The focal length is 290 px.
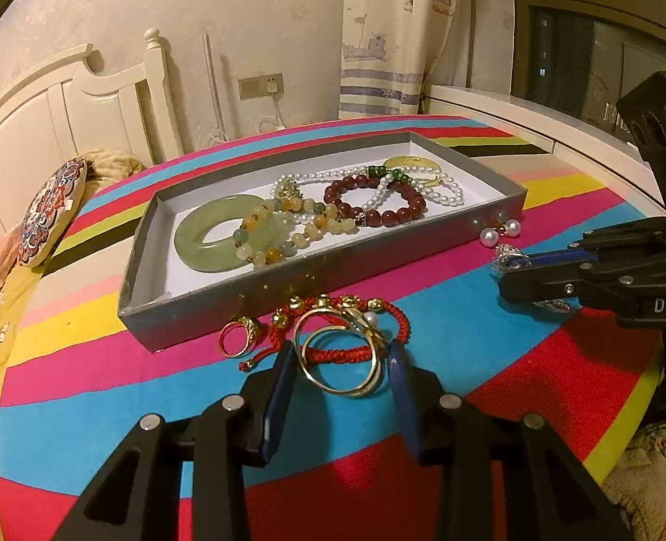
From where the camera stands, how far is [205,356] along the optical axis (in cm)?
13.7

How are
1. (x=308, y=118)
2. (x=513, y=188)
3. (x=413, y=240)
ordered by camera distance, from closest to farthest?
1. (x=413, y=240)
2. (x=513, y=188)
3. (x=308, y=118)

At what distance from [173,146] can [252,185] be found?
2.997ft

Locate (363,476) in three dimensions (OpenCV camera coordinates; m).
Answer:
(0.011, 0.079, 0.090)

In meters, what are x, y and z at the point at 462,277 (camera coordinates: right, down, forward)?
(0.081, 0.004, 0.167)

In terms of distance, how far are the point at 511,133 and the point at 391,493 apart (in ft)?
2.09

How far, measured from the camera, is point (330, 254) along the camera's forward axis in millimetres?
146

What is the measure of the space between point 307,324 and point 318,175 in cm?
17.1

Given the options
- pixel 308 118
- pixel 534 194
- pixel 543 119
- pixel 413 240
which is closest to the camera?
pixel 413 240

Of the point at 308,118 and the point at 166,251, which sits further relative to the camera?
the point at 308,118

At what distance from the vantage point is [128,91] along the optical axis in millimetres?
695

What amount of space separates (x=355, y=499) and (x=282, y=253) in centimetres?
14.8

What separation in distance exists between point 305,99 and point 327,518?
4.096ft

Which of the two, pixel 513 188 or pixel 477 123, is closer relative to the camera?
pixel 513 188

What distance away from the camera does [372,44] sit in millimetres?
690

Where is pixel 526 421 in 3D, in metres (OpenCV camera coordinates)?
(0.055, 0.043, 0.060)

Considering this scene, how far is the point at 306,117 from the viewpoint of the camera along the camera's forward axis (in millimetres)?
1083

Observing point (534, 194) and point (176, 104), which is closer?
point (534, 194)

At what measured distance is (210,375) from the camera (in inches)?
5.03

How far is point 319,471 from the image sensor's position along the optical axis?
0.09 m

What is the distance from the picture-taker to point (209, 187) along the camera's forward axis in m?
0.26

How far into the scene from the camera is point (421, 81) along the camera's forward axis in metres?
0.61

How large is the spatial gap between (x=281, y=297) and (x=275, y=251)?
0.04 metres
